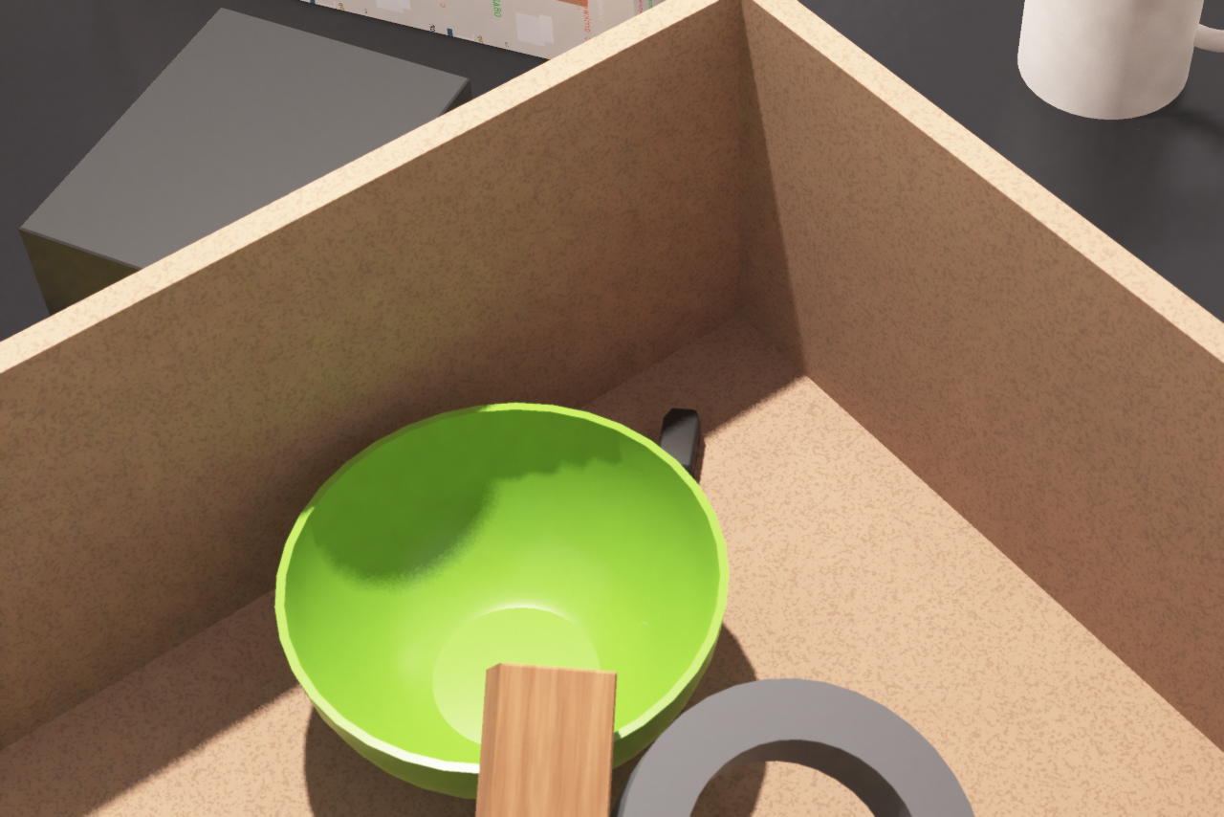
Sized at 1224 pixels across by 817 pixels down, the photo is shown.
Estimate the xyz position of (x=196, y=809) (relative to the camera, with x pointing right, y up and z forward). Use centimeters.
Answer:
(-14.3, -13.8, 72.6)

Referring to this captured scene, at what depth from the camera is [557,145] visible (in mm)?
730

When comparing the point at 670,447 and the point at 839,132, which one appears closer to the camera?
the point at 839,132

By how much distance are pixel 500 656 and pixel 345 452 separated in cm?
9.3

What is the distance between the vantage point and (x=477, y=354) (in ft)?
2.541

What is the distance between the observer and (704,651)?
68.0cm

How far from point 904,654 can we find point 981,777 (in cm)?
5.5

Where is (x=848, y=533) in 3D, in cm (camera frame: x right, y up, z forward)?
(8.9, -4.7, 79.0)

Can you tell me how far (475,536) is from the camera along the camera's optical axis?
2.538 ft

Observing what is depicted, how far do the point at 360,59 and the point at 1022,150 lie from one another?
292mm

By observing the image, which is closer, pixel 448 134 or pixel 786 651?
pixel 448 134

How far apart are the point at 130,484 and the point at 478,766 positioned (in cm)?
15.4

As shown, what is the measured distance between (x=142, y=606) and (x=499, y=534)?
131mm

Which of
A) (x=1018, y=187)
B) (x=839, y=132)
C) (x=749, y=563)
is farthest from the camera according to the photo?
(x=749, y=563)

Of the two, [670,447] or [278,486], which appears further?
[670,447]

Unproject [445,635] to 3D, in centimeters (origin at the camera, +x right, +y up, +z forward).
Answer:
(-6.1, -8.2, 76.3)

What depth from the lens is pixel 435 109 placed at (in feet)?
2.876

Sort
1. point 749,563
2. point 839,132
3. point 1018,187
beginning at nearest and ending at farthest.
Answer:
1. point 1018,187
2. point 839,132
3. point 749,563

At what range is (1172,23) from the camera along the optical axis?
0.901 meters

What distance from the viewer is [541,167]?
0.732 metres

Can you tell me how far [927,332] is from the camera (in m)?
0.748

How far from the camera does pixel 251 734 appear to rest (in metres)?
0.745

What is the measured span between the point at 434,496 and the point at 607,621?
7.7cm
